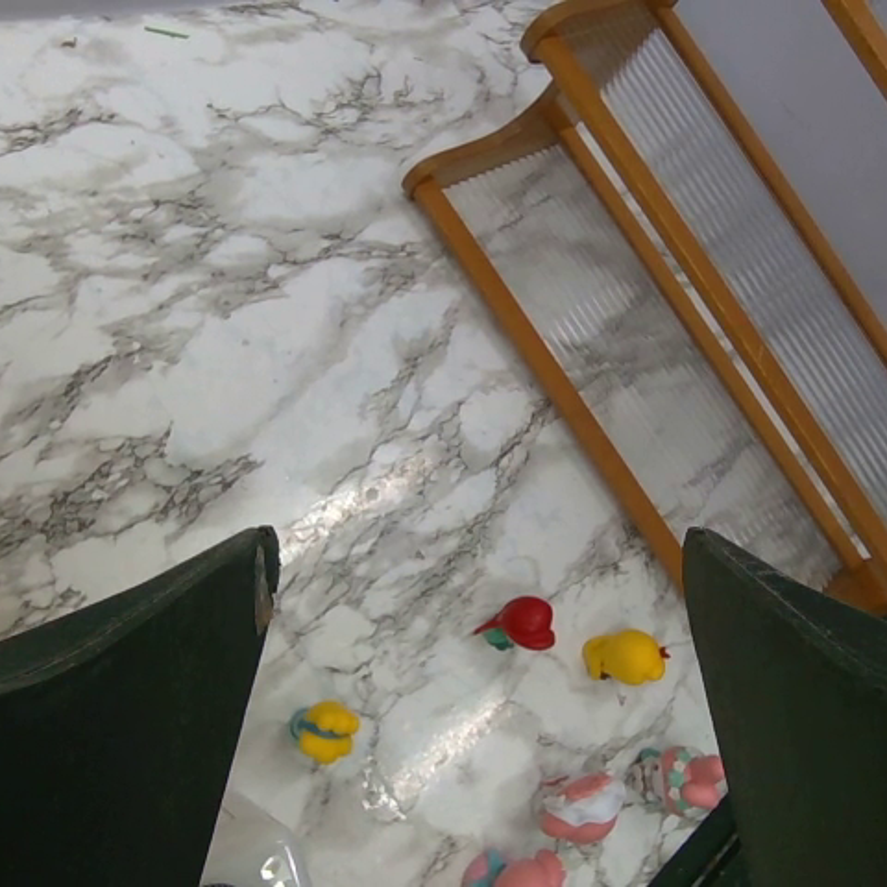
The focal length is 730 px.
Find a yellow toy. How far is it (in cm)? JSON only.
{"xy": [627, 656], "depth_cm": 48.3}
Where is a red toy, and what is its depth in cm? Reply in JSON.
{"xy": [522, 623], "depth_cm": 45.7}
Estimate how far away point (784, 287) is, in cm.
71.7
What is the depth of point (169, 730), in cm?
10.2
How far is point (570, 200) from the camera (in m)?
0.644
